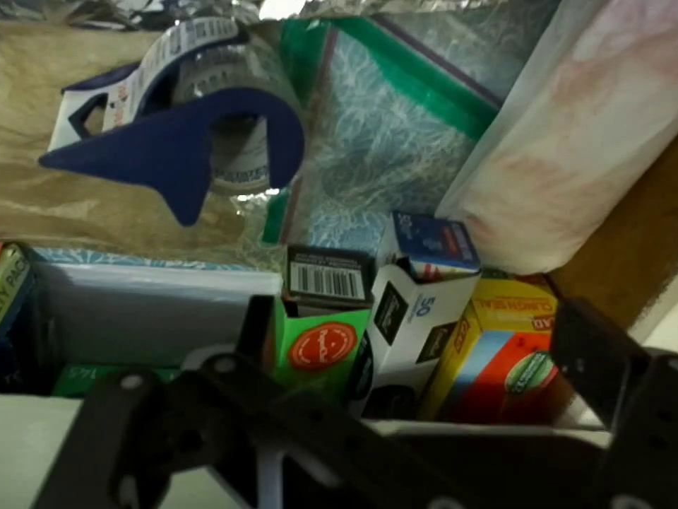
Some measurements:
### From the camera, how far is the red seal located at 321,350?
27.2 cm

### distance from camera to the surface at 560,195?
25.3 cm

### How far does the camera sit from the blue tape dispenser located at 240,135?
19.5 cm

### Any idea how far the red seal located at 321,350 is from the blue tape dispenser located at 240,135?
12.6 cm

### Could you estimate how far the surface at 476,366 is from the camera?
28.4 cm

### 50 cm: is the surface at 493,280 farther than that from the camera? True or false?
False

